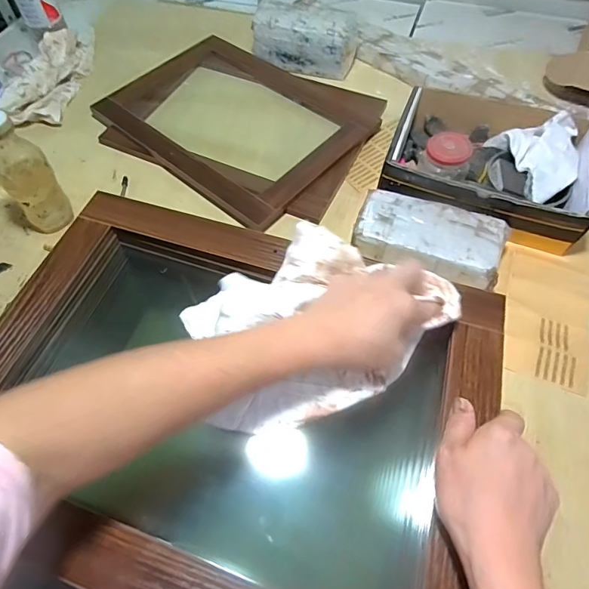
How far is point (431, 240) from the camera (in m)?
0.618
